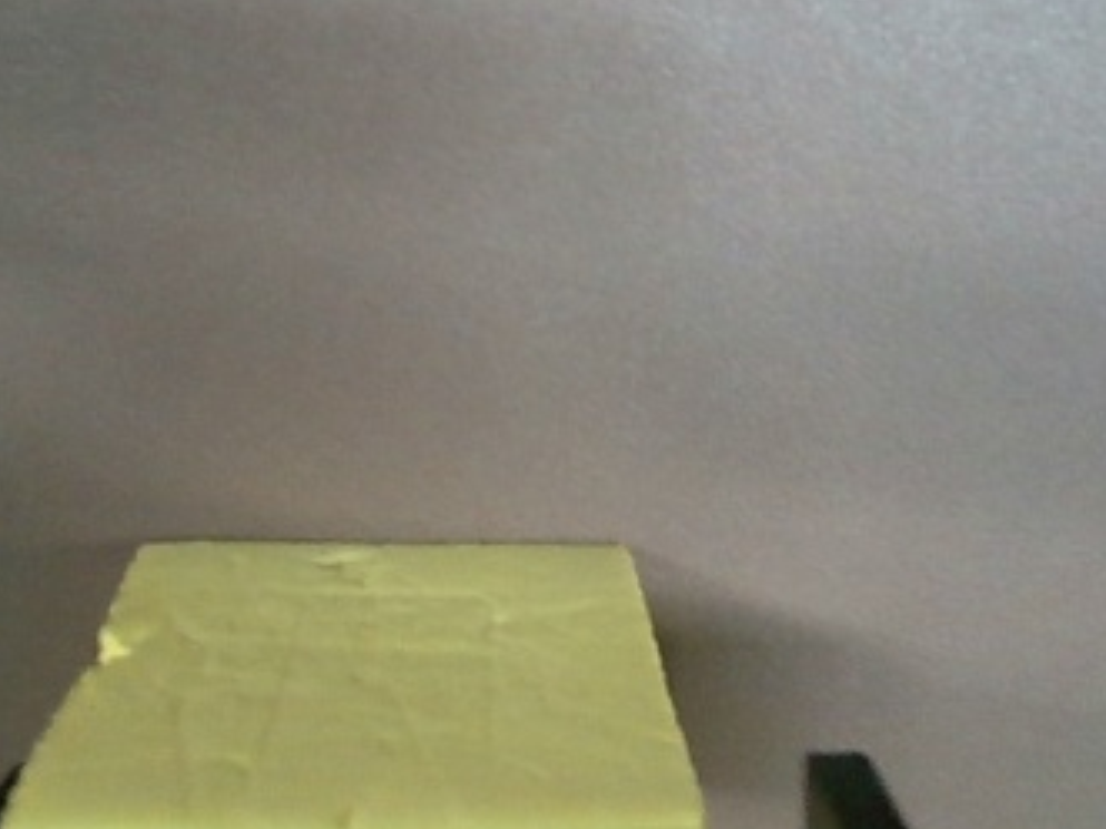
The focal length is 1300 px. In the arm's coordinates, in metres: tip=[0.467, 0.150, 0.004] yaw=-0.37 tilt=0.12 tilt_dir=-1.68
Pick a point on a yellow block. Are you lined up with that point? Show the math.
Yellow block: pixel (349, 820)
Spot straight below the gripper: (447, 780)
Gap right in the picture: about -0.006 m
Gap up in the picture: about 0.028 m (measured parallel to the ground, though from here the point appears below the landing spot)
Picture right, in the arm's axes = (cos(yaw), sin(yaw)) = (cos(-0.37), sin(-0.37)) = (0.932, -0.362)
Picture up, in the arm's axes = (-sin(yaw), cos(yaw)) = (0.362, 0.932)
Move = gap right * picture right + gap up * picture up = -0.006 * (0.932, -0.362) + 0.028 * (0.362, 0.932) = (0.005, 0.028) m
Target = tip + move = (0.467, 0.150) + (0.005, 0.028) = (0.472, 0.178) m
Distance to move = sqrt(0.005^2 + 0.028^2) = 0.028 m
Lined up (within 0.02 m)? 0.028 >= 0.02, so no
